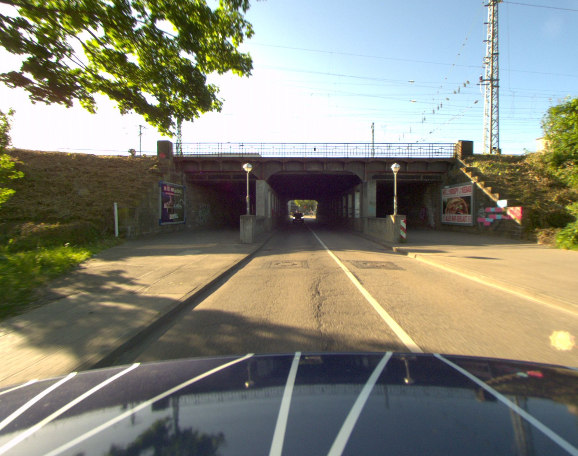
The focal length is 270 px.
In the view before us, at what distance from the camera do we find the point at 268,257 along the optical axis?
1081 centimetres

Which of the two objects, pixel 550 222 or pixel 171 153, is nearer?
pixel 550 222

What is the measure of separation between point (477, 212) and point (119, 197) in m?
21.3

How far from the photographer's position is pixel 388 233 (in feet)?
46.0

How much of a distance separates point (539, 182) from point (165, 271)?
65.8 ft

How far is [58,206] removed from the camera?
44.8ft

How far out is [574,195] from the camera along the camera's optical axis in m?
13.8

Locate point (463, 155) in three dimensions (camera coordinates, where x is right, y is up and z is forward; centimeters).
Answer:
(1275, 526, 1893)

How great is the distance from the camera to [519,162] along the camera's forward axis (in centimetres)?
1701

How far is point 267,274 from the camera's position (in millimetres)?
7511

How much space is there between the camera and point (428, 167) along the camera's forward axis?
20.1 m

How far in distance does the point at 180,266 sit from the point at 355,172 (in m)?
15.7

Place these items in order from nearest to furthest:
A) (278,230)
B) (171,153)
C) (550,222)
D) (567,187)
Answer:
(550,222) → (567,187) → (171,153) → (278,230)

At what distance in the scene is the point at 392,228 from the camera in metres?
13.7

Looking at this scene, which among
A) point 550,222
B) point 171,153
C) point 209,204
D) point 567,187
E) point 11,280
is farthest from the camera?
point 209,204

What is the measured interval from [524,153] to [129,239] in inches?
987

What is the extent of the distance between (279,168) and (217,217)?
11644 mm

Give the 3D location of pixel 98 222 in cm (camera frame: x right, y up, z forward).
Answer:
(-923, 30, 1348)

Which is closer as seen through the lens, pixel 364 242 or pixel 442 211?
pixel 364 242

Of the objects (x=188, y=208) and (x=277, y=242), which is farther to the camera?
(x=188, y=208)

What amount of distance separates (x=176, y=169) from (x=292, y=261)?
1528 cm

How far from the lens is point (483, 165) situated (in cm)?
1757

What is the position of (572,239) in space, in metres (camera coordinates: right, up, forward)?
(11.13, -0.46, 10.17)
